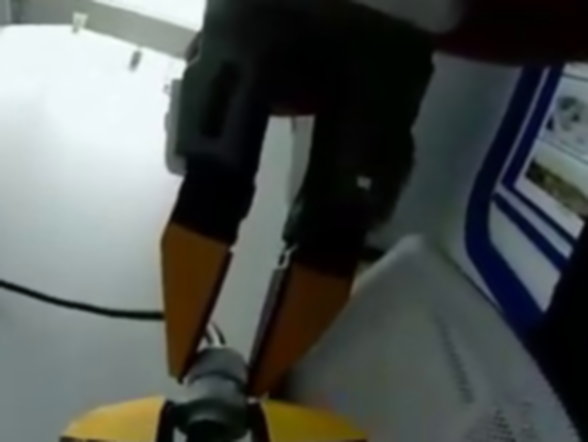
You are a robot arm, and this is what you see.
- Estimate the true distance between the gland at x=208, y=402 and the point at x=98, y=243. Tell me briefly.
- Roughly 34.4 cm.
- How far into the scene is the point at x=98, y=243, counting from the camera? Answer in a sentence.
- Its depth is about 40.9 cm.
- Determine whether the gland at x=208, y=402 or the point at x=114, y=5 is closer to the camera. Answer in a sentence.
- The nearer one is the gland at x=208, y=402.
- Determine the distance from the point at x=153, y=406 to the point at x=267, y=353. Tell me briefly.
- About 4.1 cm, straight-line.
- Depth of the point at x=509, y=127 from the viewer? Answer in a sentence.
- That's 194.4 cm.
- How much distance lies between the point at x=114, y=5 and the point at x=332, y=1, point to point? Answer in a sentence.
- That's roughly 272.0 cm.
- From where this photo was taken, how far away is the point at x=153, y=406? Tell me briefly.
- Looks like 10.3 cm.
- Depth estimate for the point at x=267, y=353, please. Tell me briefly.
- 13.1 cm or so.
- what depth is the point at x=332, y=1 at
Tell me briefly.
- Roughly 11.8 cm from the viewpoint.
